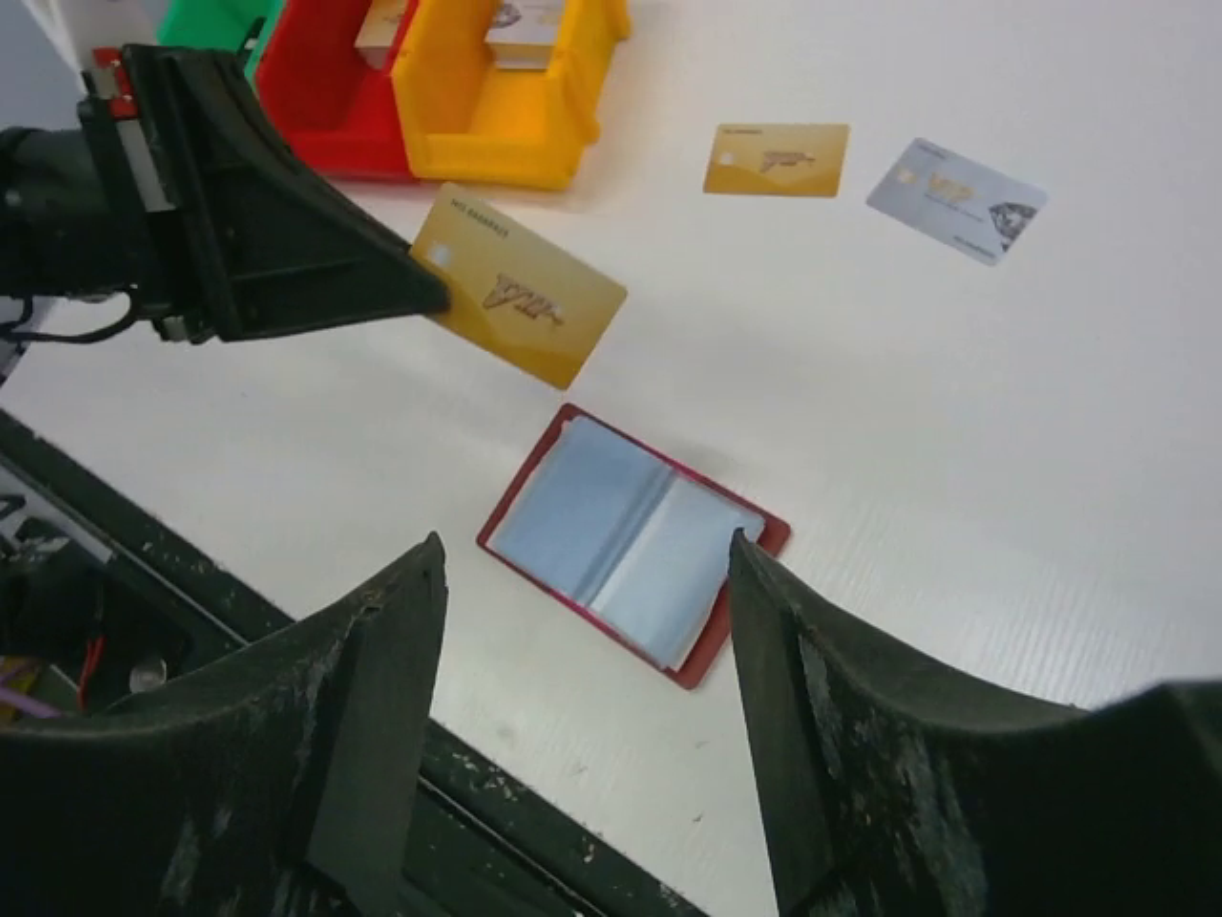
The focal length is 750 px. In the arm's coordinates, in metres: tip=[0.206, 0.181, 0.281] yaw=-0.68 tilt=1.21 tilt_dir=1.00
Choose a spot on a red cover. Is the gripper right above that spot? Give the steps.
Red cover: at (701, 663)
Spot straight below the gripper: (750, 655)
Offset right in the picture ~ -0.025 m
Offset up in the picture ~ -0.004 m
Picture right, in the arm's axes = (cos(yaw), sin(yaw)) = (cos(-0.68), sin(-0.68)) = (0.778, -0.629)
Picture up, in the arm's axes = (-sin(yaw), cos(yaw)) = (0.629, 0.778)
Move = offset right * picture right + offset up * picture up = -0.025 * (0.778, -0.629) + (-0.004) * (0.629, 0.778) = (-0.022, 0.013) m
New position = tip + move = (0.206, 0.181) + (-0.022, 0.013) = (0.184, 0.194) m
Distance to move = sqrt((-0.022)**2 + 0.013**2) = 0.026 m
Lined up (within 0.02 m)? 0.026 >= 0.02, so no
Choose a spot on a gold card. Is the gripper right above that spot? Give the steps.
Gold card: at (537, 306)
Spot straight below the gripper: (750, 655)
Offset right in the picture ~ -0.059 m
Offset up in the picture ~ 0.130 m
Picture right, in the arm's axes = (cos(yaw), sin(yaw)) = (cos(-0.68), sin(-0.68)) = (0.778, -0.629)
Picture up, in the arm's axes = (-sin(yaw), cos(yaw)) = (0.629, 0.778)
Move = offset right * picture right + offset up * picture up = -0.059 * (0.778, -0.629) + 0.130 * (0.629, 0.778) = (0.036, 0.138) m
New position = tip + move = (0.206, 0.181) + (0.036, 0.138) = (0.242, 0.319) m
Distance to move = sqrt(0.036**2 + 0.138**2) = 0.143 m
Lined up (within 0.02 m)? 0.143 >= 0.02, so no
